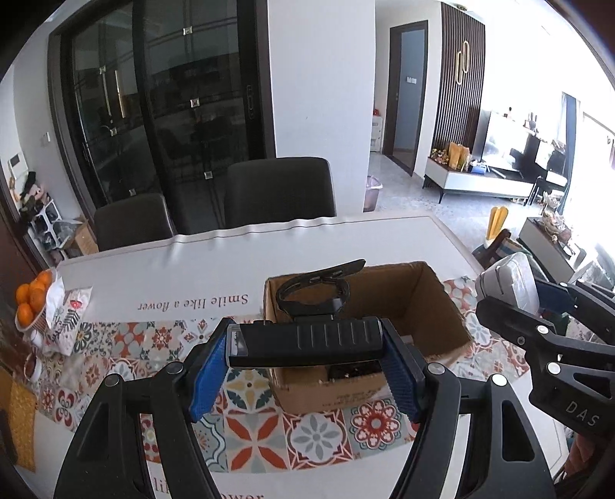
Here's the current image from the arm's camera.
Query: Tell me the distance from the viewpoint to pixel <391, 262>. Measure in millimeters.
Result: Approximately 537 millimeters
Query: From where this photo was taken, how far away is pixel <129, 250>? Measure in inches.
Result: Approximately 23.7 inches
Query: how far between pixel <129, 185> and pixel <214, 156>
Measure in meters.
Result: Approximately 0.760 meters
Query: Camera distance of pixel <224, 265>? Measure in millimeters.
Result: Approximately 544 millimeters
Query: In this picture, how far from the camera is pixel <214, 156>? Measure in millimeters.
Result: Approximately 1350 millimeters
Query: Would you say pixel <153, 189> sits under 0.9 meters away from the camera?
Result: No
